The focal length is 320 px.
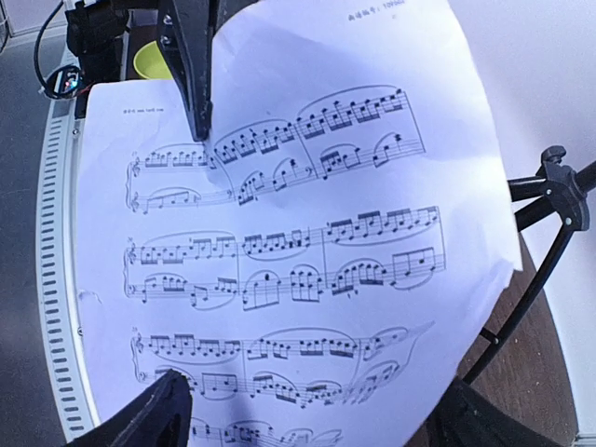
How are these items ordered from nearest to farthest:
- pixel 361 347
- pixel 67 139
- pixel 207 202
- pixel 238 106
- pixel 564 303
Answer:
pixel 361 347 < pixel 238 106 < pixel 207 202 < pixel 67 139 < pixel 564 303

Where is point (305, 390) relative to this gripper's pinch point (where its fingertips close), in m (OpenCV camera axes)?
(0.000, 0.010, 0.017)

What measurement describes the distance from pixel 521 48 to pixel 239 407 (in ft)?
2.561

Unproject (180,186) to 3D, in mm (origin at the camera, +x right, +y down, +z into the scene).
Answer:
(-62, -18, 153)

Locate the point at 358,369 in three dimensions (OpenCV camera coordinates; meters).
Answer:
(0.019, 0.051, 0.101)

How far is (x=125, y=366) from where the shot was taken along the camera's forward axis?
0.132 metres

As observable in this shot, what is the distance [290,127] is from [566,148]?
25.35 inches

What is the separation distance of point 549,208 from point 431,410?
23.7 cm

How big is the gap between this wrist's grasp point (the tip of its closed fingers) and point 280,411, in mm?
30

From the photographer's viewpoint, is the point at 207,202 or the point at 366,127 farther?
the point at 207,202

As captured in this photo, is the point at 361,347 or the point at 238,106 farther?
the point at 238,106

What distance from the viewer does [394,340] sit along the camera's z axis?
0.097 meters

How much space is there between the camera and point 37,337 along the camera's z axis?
24.8 cm

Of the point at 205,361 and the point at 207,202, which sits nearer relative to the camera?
the point at 205,361

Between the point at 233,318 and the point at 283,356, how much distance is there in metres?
0.029

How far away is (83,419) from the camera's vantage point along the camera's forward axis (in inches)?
9.13

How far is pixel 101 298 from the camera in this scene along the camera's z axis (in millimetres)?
137

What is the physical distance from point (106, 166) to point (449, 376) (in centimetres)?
18.0

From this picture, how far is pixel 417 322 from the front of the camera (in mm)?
94

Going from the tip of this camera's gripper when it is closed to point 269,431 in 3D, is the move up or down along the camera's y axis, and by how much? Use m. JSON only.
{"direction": "down", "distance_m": 0.031}

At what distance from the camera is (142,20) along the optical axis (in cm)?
50.0

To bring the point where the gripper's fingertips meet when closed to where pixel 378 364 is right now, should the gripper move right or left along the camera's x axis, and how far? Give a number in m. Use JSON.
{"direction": "right", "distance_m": 0.024}

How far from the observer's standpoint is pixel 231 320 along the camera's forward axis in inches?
5.28

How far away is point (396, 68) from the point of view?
101mm

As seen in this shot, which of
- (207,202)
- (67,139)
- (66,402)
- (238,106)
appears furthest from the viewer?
(67,139)

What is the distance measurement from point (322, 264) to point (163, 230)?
0.082m

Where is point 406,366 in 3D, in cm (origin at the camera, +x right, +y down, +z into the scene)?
(3.2, 4.5, 8.8)
